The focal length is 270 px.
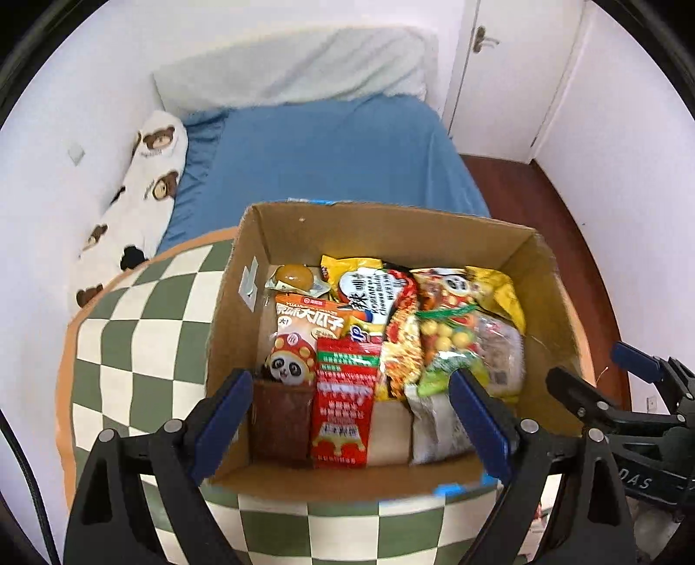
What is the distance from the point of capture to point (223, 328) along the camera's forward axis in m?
0.196

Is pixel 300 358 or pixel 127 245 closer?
pixel 300 358

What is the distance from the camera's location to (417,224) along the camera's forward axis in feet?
0.859

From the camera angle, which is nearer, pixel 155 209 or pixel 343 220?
pixel 343 220

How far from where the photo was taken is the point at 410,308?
0.274 metres

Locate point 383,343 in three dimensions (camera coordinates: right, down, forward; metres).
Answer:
(0.033, 0.046, 0.252)

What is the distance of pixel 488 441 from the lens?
0.069 metres

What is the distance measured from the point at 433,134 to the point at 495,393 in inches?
44.46

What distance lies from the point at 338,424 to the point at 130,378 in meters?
0.276

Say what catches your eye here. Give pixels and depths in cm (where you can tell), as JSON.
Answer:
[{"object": "lever handle", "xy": [482, 41]}, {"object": "green-and-cream checkered cloth", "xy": [130, 330], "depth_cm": 26.9}, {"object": "open cardboard box", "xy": [243, 278], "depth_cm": 23.8}, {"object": "long white pillow", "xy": [143, 191], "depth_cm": 79.6}, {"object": "bed", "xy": [329, 157], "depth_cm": 92.3}, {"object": "white folded blanket", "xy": [300, 70], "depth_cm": 98.6}]

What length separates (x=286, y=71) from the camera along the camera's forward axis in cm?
97.9

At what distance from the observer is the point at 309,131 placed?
3.288ft

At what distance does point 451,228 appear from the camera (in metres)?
0.265

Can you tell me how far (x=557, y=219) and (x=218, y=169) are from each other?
7.041 feet

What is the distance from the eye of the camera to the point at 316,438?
0.735 ft

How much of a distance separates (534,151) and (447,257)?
2208 millimetres

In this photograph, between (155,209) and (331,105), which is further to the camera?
(331,105)

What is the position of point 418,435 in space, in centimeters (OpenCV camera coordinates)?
(7.0, 14.1, 23.6)
